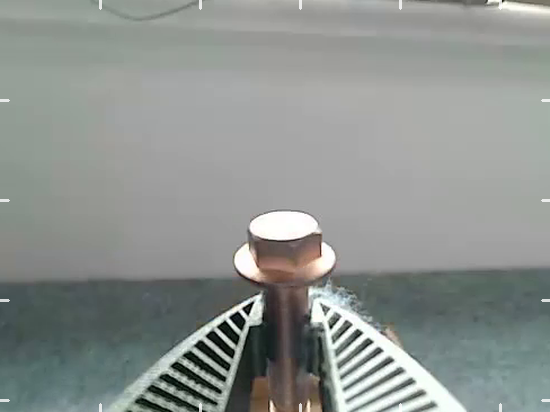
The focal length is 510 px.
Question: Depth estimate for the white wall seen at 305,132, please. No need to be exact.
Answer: The depth is 47 centimeters.

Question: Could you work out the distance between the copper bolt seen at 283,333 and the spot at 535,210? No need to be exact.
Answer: 50 centimeters or so.

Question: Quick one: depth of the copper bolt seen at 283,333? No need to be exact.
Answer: It's roughly 12 centimeters from the lens.

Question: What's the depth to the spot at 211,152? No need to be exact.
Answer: Estimated at 47 centimeters.

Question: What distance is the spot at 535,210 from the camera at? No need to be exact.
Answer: It's about 53 centimeters away.

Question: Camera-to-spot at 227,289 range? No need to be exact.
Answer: Somewhere near 51 centimeters.

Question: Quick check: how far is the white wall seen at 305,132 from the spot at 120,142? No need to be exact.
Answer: 16 centimeters or so.

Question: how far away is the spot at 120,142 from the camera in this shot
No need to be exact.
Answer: The camera is 46 centimeters from the spot at 120,142.

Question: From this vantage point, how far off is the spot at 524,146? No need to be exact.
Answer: 50 centimeters.

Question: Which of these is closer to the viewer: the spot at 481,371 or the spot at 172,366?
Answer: The spot at 172,366 is nearer.

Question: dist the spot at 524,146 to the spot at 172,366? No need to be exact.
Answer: It's about 49 centimeters.

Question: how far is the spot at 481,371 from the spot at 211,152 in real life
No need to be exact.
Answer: Roughly 30 centimeters in a straight line.

